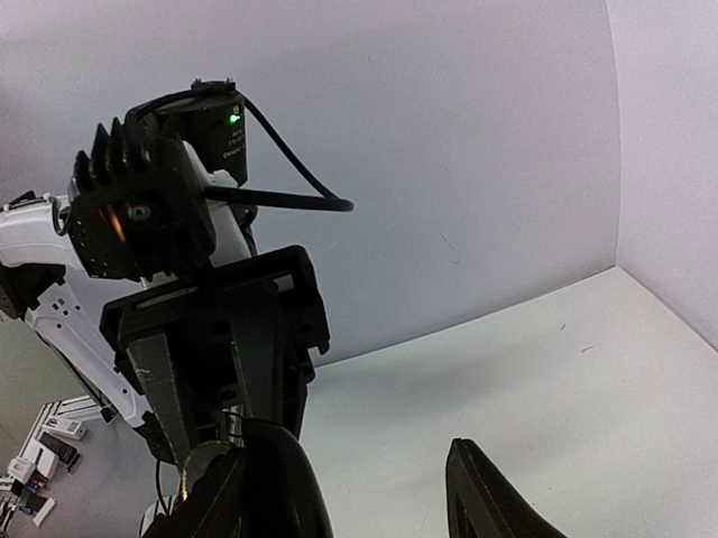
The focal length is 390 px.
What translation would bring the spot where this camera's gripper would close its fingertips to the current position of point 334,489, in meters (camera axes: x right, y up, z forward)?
(-0.020, -0.227, 0.343)

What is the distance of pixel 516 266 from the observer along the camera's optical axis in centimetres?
62.2

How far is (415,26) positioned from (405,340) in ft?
1.628

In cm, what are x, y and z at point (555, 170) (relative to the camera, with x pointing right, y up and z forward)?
(33.0, 16.0, 54.9)

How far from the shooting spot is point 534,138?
520 mm

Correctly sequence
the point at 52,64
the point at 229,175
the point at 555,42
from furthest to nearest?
the point at 555,42, the point at 52,64, the point at 229,175

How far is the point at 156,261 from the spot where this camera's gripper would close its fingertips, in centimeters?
8.5

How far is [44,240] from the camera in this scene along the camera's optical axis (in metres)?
0.267

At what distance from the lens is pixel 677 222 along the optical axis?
45.6 cm

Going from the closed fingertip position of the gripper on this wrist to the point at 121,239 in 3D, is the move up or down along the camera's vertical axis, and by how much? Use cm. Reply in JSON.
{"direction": "up", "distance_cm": 6.1}

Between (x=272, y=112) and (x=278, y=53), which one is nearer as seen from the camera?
(x=278, y=53)

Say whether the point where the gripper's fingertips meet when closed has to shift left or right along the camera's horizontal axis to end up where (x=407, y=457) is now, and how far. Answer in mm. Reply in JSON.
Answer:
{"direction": "right", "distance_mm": 73}

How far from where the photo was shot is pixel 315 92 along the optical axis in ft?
1.498

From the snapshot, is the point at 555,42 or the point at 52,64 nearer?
the point at 52,64

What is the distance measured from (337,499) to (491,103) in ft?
1.870

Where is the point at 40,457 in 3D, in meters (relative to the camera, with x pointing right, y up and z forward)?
(-0.615, -0.373, 0.529)

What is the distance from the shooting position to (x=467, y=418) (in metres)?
0.477

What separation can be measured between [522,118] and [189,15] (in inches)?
18.98

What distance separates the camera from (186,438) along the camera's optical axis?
0.115 m

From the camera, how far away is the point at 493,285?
2.077ft

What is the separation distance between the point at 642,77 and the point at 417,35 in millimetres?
359

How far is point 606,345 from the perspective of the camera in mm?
493

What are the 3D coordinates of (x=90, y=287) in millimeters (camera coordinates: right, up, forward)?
(-427, -29, 533)

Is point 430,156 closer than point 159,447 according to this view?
No

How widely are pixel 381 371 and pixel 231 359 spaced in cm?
46.8

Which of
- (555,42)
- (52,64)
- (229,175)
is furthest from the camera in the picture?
(555,42)

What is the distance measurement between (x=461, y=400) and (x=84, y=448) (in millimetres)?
694
